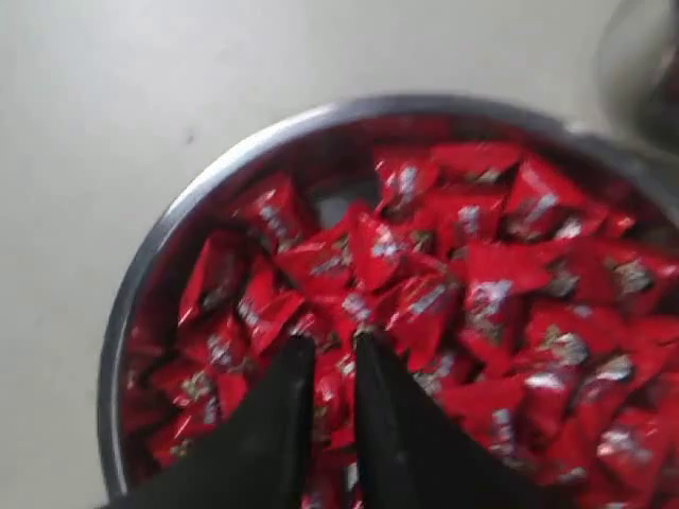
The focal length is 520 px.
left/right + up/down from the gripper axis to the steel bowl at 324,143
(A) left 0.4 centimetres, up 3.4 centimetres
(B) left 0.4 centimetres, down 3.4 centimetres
A
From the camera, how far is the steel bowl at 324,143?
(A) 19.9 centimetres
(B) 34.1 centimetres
A
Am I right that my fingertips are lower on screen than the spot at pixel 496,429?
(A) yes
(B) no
B
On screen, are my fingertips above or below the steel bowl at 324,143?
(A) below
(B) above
A
